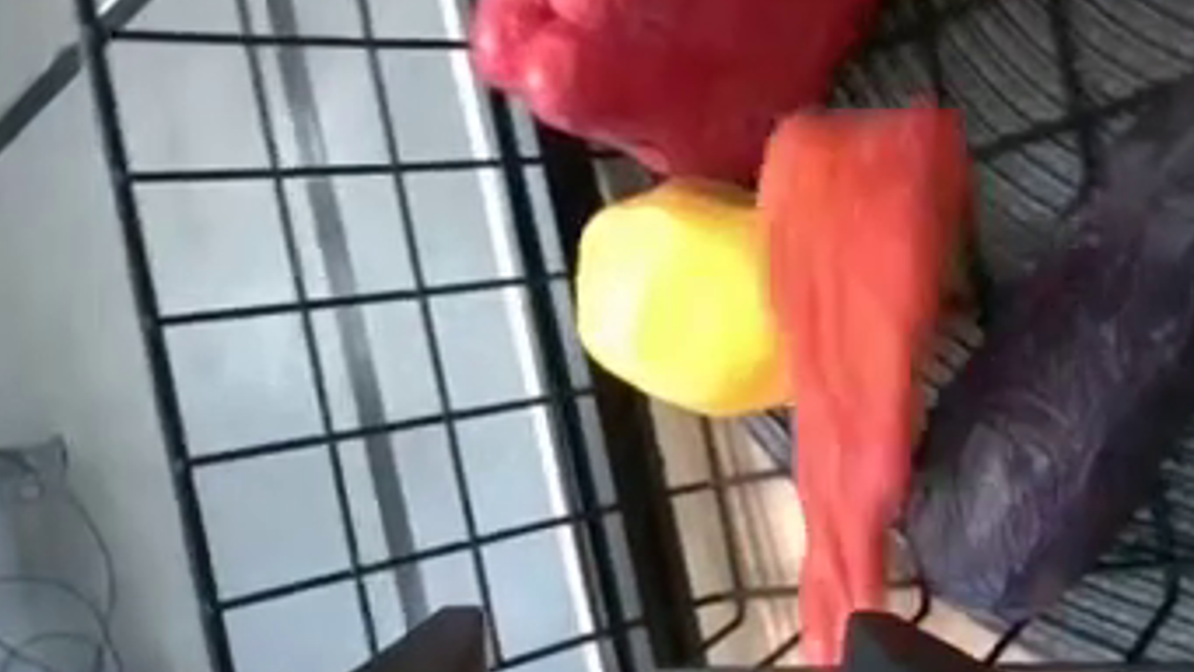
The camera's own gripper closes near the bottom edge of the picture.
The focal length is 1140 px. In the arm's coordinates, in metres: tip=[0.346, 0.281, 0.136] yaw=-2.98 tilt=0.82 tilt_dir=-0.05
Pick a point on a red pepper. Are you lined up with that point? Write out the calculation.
Red pepper: pixel (681, 1)
Spot straight below the gripper: (1149, 487)
Error right in the image ≈ -0.073 m
Error up in the image ≈ 0.082 m
Image right, in the arm's axes = (cos(yaw), sin(yaw)) = (cos(-2.98), sin(-2.98)) = (-0.987, -0.161)
Image up, in the arm's axes = (-sin(yaw), cos(yaw)) = (0.161, -0.987)
Move = error right × image right + error up × image up = -0.073 × (-0.987, -0.161) + 0.082 × (0.161, -0.987) = (0.085, -0.069) m
New position = tip + move = (0.346, 0.281) + (0.085, -0.069) = (0.431, 0.212) m
Distance to move = √(0.085² + (-0.069)²) = 0.109 m
Lined up (within 0.02 m)? 0.109 ≥ 0.02, so no
